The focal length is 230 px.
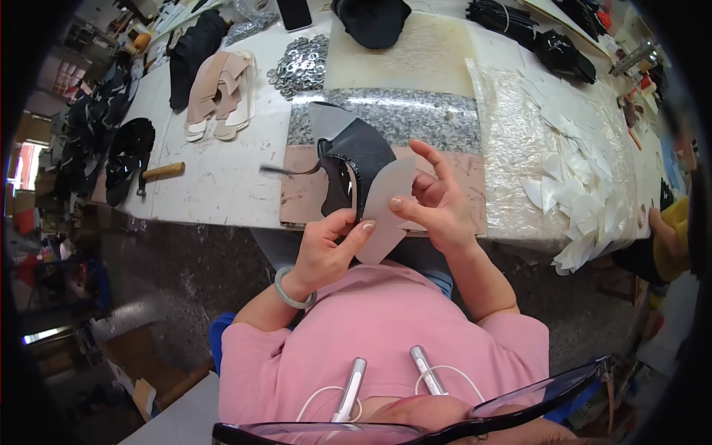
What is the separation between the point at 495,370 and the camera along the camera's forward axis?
16.9 cm

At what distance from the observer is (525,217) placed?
0.389 meters

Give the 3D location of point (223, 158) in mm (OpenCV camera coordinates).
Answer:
(-308, -146, 451)

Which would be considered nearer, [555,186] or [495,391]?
[495,391]

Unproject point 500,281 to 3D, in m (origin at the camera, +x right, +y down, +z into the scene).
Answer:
(0.223, 0.093, 0.296)

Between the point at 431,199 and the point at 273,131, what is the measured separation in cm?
36.1

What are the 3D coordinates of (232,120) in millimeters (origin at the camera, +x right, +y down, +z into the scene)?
(-289, -237, 440)

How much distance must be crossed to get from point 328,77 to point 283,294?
1.376ft

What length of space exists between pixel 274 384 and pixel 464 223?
0.266m

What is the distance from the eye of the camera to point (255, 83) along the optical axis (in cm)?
44.6

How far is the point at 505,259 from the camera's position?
3.531 ft

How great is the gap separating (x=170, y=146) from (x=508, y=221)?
0.882 meters

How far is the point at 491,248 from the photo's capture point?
3.570 ft

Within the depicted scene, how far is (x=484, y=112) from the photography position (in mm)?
376

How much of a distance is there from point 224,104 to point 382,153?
452 millimetres

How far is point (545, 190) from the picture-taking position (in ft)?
1.233

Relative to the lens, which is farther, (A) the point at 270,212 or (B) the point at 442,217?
(A) the point at 270,212

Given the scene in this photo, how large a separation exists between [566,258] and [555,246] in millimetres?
74

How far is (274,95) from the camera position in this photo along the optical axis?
0.442 m

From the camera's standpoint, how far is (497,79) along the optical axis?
38.9 centimetres
